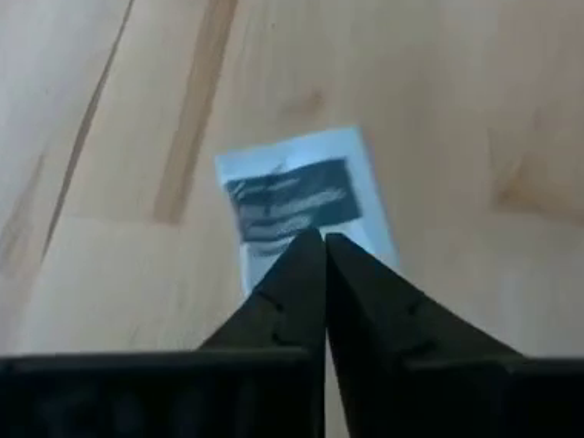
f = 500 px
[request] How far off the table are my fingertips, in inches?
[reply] 1.1in
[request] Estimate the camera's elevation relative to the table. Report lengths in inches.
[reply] 5.3in
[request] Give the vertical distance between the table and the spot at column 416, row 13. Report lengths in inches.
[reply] 0.0in
